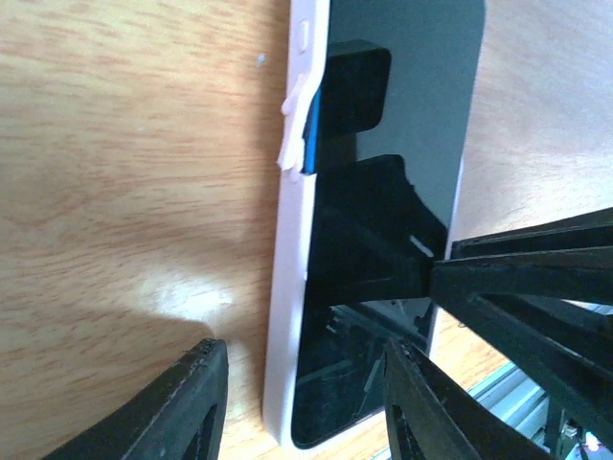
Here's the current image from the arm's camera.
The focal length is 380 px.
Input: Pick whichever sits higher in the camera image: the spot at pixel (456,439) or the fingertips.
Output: In the camera image, the fingertips appear higher than the spot at pixel (456,439).
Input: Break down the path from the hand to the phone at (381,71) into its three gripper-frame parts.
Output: The move is 2.0 centimeters right, 6.6 centimeters up and 3.8 centimeters forward.
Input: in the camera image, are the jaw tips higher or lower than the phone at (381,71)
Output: In the camera image, the jaw tips appear lower than the phone at (381,71).
